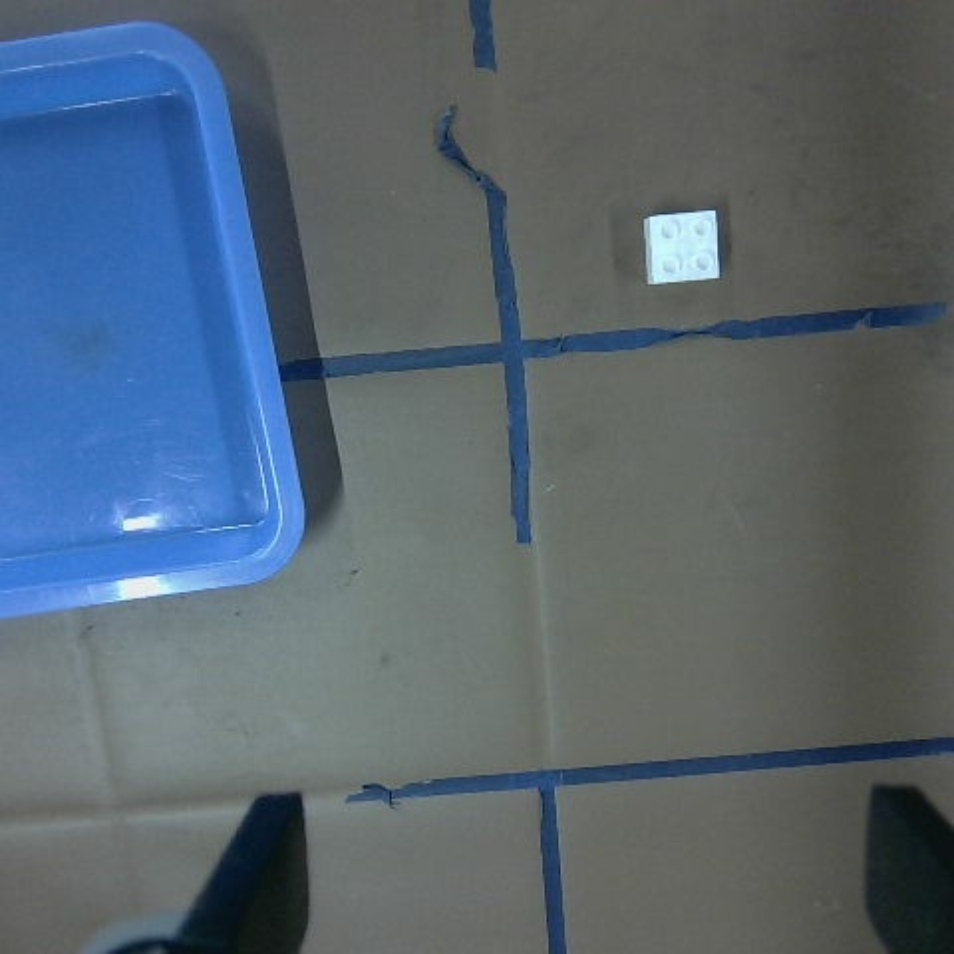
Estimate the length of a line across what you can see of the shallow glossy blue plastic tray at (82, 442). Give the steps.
Real span ≈ 26.5 cm
Edges: (14, 42), (92, 603)
Span in the image = √((92 − 14)² + (603 − 42)²) = 566 px
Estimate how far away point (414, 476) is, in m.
0.483
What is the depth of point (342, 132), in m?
0.448
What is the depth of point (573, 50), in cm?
44.0
